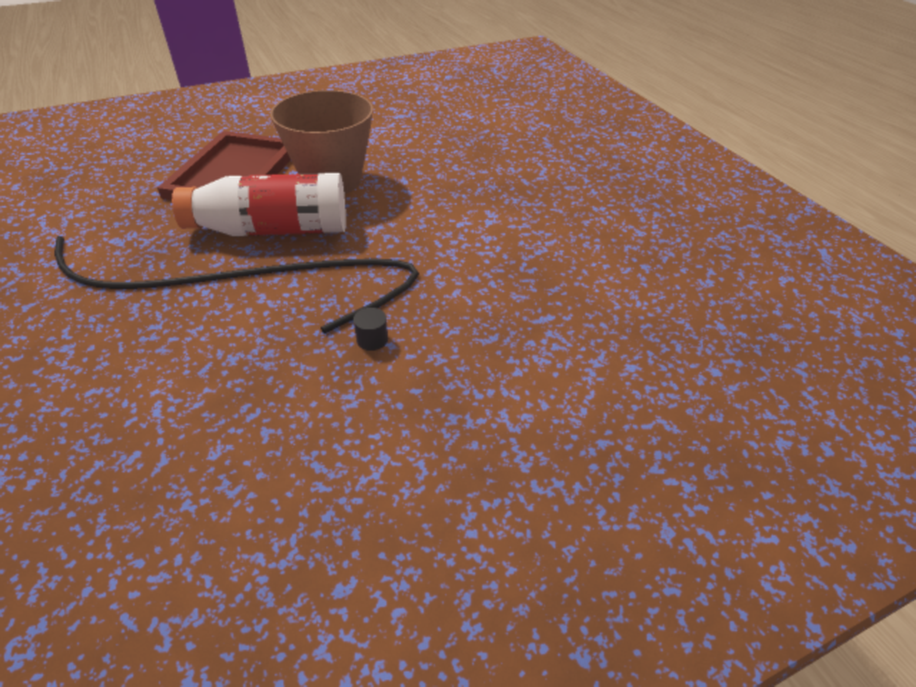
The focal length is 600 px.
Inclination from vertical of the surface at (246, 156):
90 deg
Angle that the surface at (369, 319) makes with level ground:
0 deg
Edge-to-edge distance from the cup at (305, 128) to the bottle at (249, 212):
1.8 cm
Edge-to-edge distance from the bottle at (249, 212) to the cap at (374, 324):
10.0 cm
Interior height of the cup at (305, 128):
5.6 cm
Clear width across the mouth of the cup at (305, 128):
7.7 cm
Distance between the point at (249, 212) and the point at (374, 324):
14.5 cm
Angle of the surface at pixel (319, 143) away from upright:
12 deg
